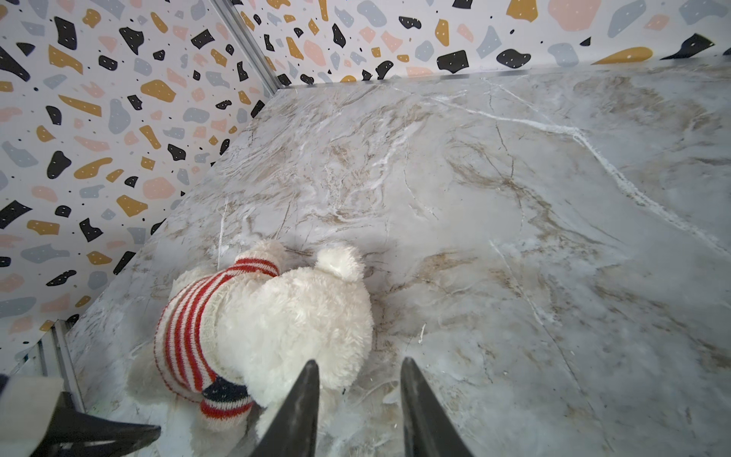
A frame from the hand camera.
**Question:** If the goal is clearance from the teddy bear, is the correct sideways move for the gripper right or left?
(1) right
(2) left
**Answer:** (1) right

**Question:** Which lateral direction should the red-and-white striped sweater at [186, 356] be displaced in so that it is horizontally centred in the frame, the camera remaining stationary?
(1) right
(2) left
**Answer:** (1) right

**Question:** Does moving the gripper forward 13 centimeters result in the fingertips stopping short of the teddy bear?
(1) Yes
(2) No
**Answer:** (2) No

